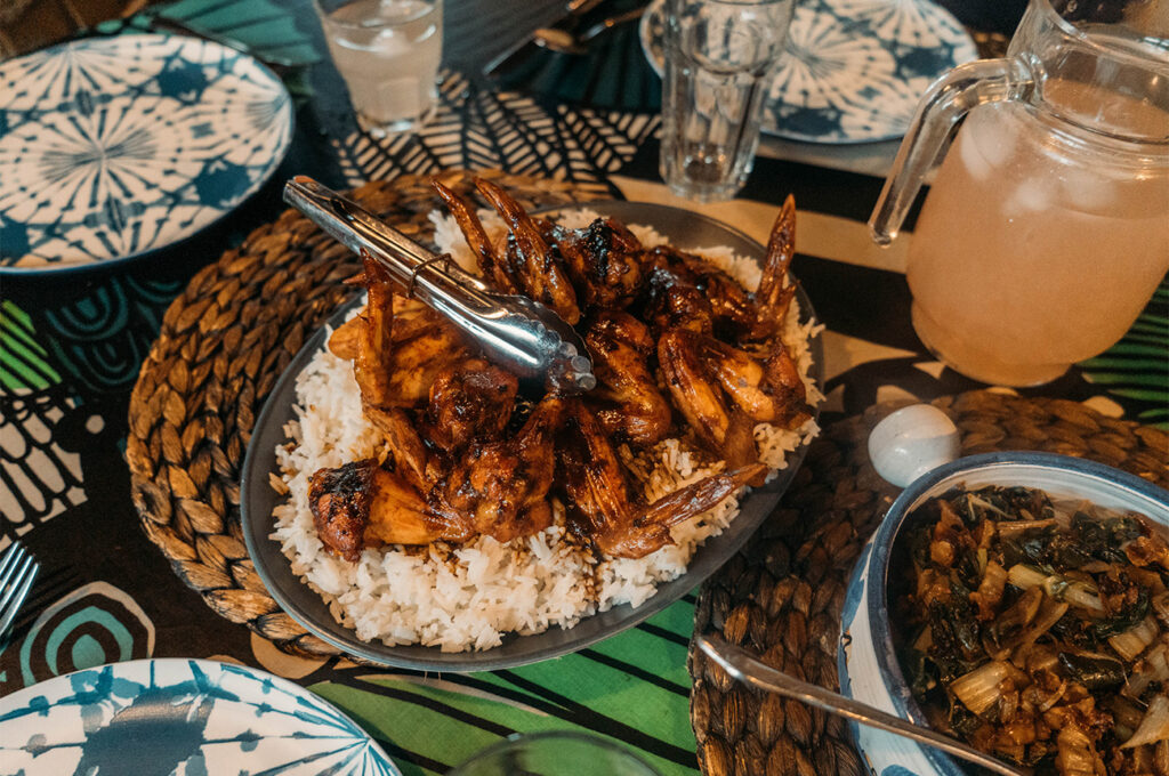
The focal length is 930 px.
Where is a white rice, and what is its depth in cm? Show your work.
Position in the image: (492, 566)
Edge pixels: (291, 562), (815, 430)
Apparent size = sqrt((815 - 291)**2 + (562 - 430)**2) = 540 px
Physical size ~ 28.8 cm
Depth = focal length * physical size / apparent size = 930 * 28.8 / 540 = 49.6 cm
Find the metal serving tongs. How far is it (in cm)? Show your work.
Position in the image: (454, 292)
Edge pixels: (287, 185), (595, 384)
Apparent size = sqrt((595 - 287)**2 + (384 - 185)**2) = 367 px
Physical size ~ 20.0 cm
Depth = focal length * physical size / apparent size = 930 * 20.0 / 367 = 50.7 cm
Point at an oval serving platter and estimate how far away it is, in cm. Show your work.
Position in the image: (512, 646)
Edge pixels: (273, 595), (820, 352)
Apparent size = sqrt((820 - 273)**2 + (595 - 352)**2) = 599 px
Physical size ~ 31.7 cm
Depth = focal length * physical size / apparent size = 930 * 31.7 / 599 = 49.2 cm
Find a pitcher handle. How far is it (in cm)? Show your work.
Position in the image: (938, 129)
Edge pixels: (869, 229), (1005, 58)
Apparent size = sqrt((1005 - 869)**2 + (229 - 58)**2) = 218 px
Physical size ~ 12.2 cm
Depth = focal length * physical size / apparent size = 930 * 12.2 / 218 = 52.0 cm
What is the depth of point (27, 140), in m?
0.762
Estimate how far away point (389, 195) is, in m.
0.735
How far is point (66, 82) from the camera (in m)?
0.811
